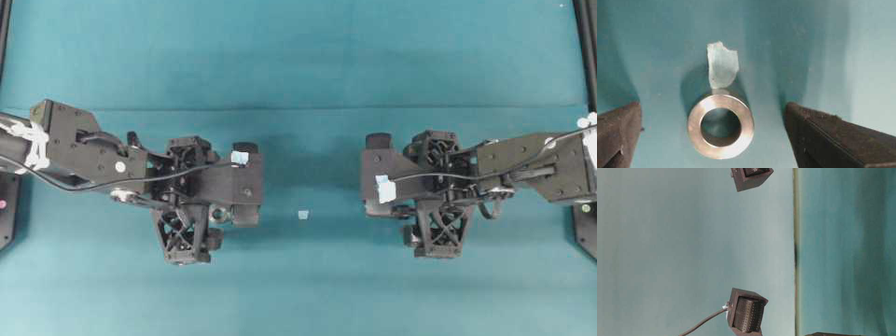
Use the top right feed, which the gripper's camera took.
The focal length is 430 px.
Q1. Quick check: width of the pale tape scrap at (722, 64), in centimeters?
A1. 1.1

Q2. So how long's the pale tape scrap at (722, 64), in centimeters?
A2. 1.6

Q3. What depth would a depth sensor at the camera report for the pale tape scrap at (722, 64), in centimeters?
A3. 15.0

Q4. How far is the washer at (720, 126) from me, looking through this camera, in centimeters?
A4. 15.8

